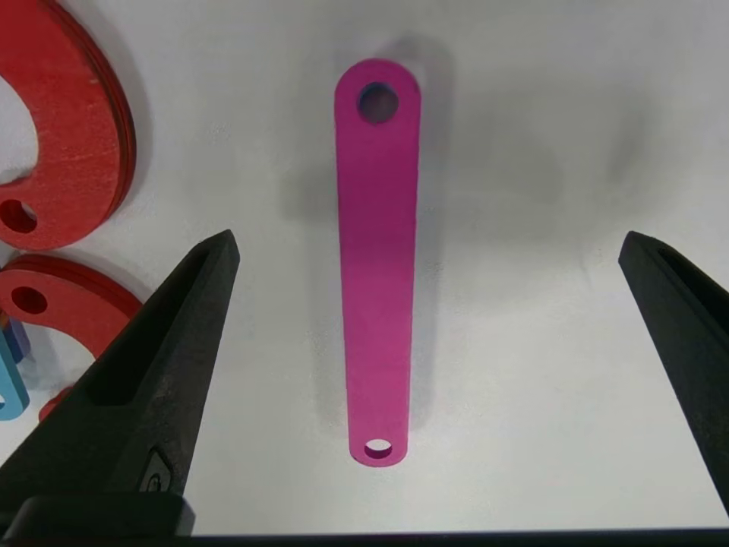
The pink strip seen at <376, 258> closer than 6 centimetres to the lens? Return a boolean. False
What distance separates the point at <194, 135> from the camera? Roughly is fine. 13 centimetres
Please tell me the depth of the point at <568, 262> as seen from the camera. Roughly is fine. 14 centimetres
Find the depth of the point at <620, 38>. Roughly is fine. 11 centimetres
Tell me how far into the scene the point at <317, 238> sits, measured from the camera. Roughly is fine. 14 centimetres
What is the distance between the camera and the point at <112, 98>? Roughly is fine. 12 centimetres
